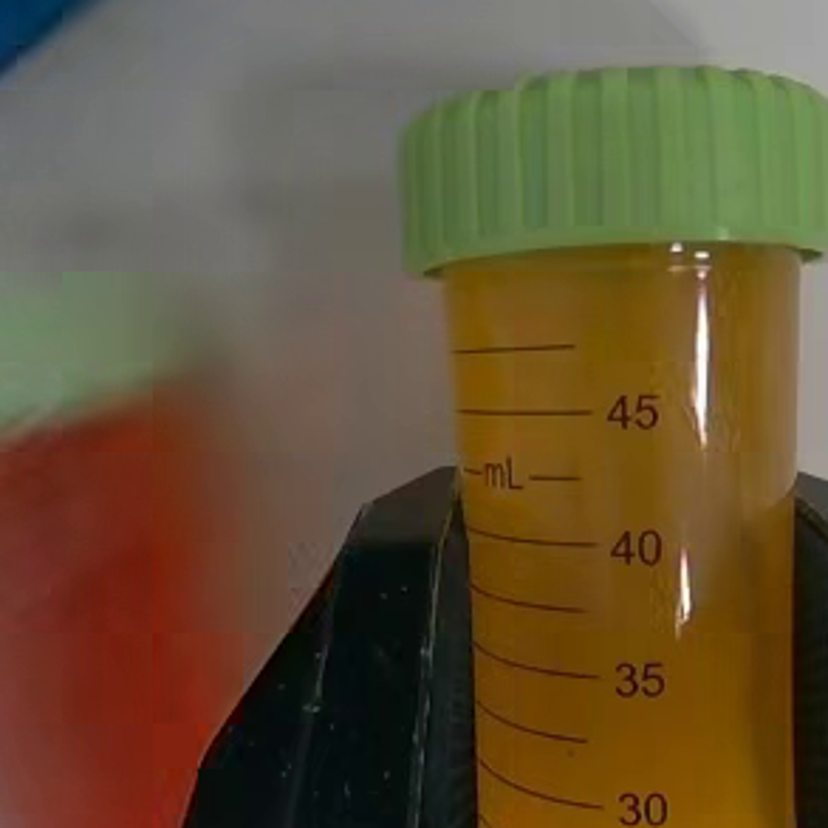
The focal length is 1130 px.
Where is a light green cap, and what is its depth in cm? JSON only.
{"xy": [617, 154], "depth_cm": 7.5}
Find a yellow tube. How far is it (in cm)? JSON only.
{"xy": [623, 377], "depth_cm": 7.9}
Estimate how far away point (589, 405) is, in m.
0.08
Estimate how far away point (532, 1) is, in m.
0.12
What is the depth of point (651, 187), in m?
0.07
